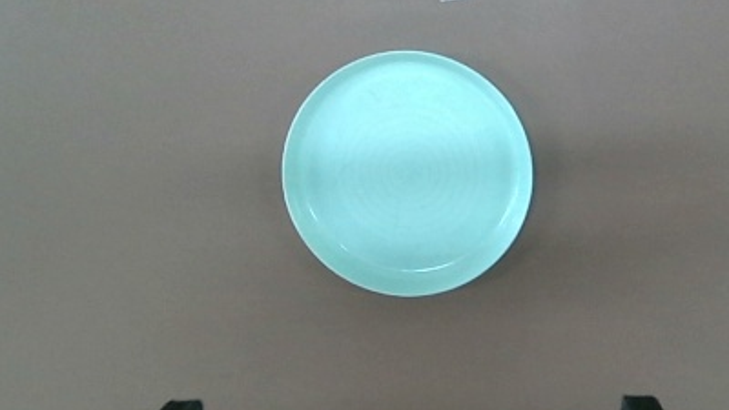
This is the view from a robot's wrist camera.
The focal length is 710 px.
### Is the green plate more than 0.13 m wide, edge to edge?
Yep

